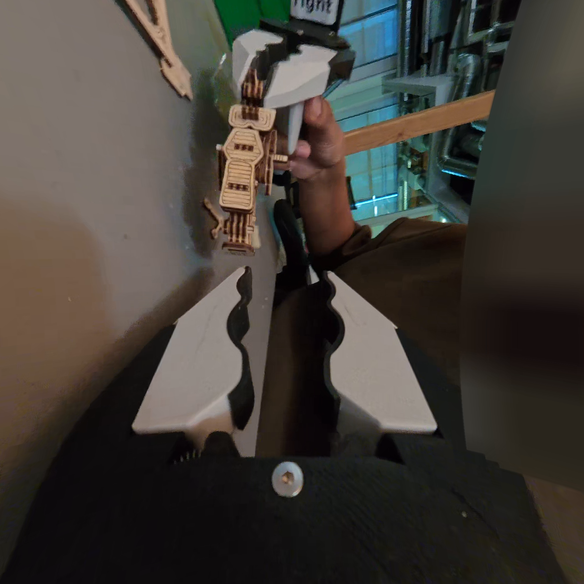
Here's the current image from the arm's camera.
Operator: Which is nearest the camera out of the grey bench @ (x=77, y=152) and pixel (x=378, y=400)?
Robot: Pixel (x=378, y=400) is nearer.
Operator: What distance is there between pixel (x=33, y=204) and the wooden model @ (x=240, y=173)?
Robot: I get 7.5 cm.
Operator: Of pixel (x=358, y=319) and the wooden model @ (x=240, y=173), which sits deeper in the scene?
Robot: That would be the wooden model @ (x=240, y=173).
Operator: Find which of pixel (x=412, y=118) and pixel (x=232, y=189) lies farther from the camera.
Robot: Pixel (x=412, y=118), it's more distant.
